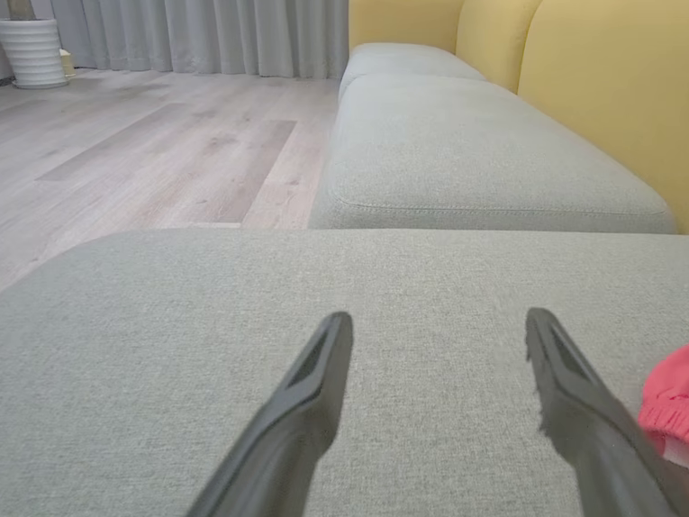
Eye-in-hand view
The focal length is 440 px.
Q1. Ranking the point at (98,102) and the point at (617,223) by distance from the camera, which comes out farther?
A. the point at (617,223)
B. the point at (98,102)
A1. B

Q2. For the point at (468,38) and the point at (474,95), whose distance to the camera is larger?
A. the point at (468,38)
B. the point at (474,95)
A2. A

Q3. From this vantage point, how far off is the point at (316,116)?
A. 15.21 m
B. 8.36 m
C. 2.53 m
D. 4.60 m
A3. C

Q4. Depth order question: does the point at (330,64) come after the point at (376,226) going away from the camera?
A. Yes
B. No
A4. A

